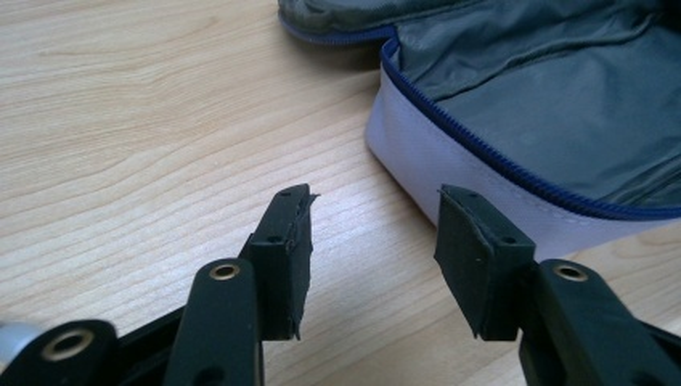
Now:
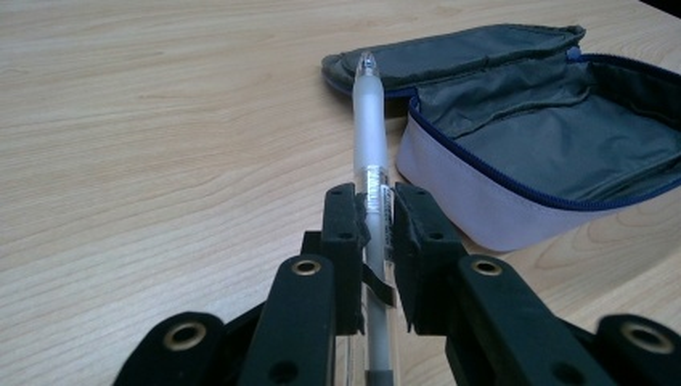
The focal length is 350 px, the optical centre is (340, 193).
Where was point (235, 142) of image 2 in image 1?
[154, 111]
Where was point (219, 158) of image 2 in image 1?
[129, 134]
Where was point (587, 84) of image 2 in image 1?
[647, 11]
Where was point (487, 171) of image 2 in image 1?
[482, 153]
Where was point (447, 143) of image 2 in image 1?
[425, 108]
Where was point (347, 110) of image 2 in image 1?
[309, 61]
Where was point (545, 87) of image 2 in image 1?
[585, 19]
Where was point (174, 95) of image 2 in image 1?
[86, 51]
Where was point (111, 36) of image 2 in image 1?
out of view
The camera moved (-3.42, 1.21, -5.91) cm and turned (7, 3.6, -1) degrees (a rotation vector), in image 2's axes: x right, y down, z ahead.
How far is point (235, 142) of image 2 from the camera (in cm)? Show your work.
In image 1: (154, 111)
Lens distortion: small
With the camera's turn undone = (154, 111) rotated by (-7, -3.6, 1) degrees = (130, 150)
Disparity in x = 130 − 235 = -105 px
Pixels from centre = 130 − 340 = -210 px
Depth = (focal length × move right − pixels from centre × move ahead) / disparity = (350 × (-3.42) − (-210) × (-5.91)) / (-105) = (-1197 − 1241.1) / (-105) = -2438.1 / (-105) = 23.2 cm
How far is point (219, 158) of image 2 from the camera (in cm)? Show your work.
In image 1: (129, 134)
Lens distortion: small
With the camera's turn undone = (129, 134) rotated by (-7, -3.6, 1) degrees = (102, 172)
Disparity in x = 102 − 219 = -117 px
Pixels from centre = 102 − 340 = -238 px
Depth = (focal length × move right − pixels from centre × move ahead) / disparity = (350 × (-3.42) − (-238) × (-5.91)) / (-117) = (-1197 − 1406.58) / (-117) = -2603.58 / (-117) = 22.3 cm
